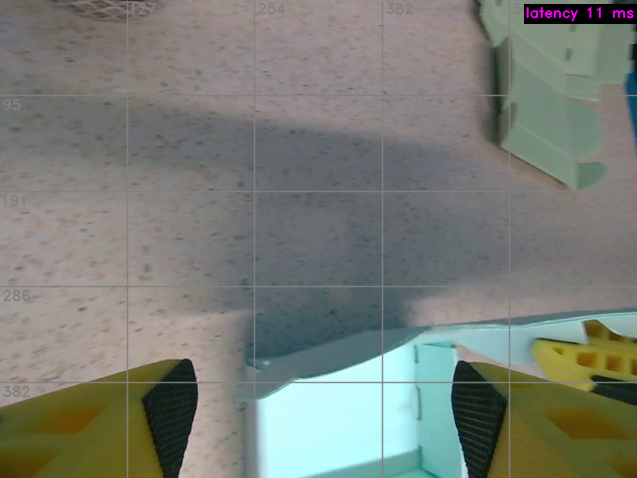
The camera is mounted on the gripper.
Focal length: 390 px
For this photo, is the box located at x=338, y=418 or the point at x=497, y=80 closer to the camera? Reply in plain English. Closer: the box located at x=338, y=418
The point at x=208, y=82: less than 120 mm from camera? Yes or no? No.
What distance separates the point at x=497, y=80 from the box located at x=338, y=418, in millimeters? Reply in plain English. Best guess: 405 mm.
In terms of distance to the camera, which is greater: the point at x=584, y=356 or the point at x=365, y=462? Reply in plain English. The farther one is the point at x=365, y=462.
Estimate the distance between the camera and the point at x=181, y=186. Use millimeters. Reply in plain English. Its depth is about 257 mm.
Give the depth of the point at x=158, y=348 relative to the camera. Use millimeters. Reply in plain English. I'd estimate 236 mm.
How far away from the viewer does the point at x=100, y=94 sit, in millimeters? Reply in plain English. I'd estimate 241 mm.
